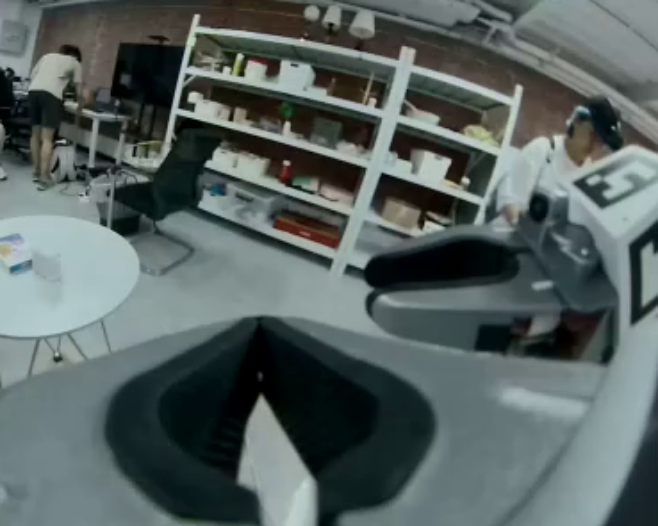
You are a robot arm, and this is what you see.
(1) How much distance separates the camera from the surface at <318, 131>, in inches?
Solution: 85.1 inches
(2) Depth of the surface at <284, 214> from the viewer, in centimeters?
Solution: 254.5 centimeters
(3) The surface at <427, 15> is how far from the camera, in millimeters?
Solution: 1937 millimeters
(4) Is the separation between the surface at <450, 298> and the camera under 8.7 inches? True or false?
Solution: true
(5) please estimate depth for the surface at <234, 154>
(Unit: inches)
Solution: 88.4 inches
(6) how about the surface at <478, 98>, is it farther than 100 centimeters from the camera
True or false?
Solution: true
